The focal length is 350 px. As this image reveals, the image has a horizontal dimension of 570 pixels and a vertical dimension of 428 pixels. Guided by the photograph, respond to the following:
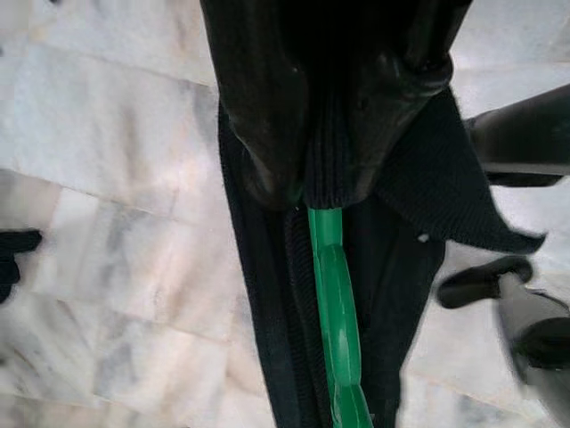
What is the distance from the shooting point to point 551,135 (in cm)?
27.7

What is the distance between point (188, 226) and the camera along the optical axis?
825 mm

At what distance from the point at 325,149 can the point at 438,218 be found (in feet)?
0.153

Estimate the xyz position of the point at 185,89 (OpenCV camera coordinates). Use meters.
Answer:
(-0.216, -0.291, 0.776)

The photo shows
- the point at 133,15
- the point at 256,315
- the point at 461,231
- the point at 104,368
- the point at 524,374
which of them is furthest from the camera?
the point at 104,368

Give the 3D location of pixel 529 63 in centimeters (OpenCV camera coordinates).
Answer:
(45.9, -29.7, 65.9)

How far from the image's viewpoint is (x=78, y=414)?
0.971 metres

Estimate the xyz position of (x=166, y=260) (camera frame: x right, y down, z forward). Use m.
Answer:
(-0.282, 0.092, 0.849)

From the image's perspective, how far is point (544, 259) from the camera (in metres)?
0.700

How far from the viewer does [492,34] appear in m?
0.659

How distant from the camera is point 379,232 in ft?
0.382

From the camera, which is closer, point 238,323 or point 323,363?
point 323,363

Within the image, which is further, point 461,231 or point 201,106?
point 201,106

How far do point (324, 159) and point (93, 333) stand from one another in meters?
1.036

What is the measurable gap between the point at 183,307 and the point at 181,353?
12.3cm

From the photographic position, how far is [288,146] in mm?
65

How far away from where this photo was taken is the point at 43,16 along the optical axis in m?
0.806

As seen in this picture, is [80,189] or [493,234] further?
[80,189]

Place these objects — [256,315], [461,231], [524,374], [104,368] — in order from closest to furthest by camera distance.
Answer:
1. [461,231]
2. [256,315]
3. [524,374]
4. [104,368]

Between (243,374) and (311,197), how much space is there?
2.888ft

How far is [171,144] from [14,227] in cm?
49.4

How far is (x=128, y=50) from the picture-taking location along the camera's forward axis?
0.783m

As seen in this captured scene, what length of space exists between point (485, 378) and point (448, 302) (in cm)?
20.0
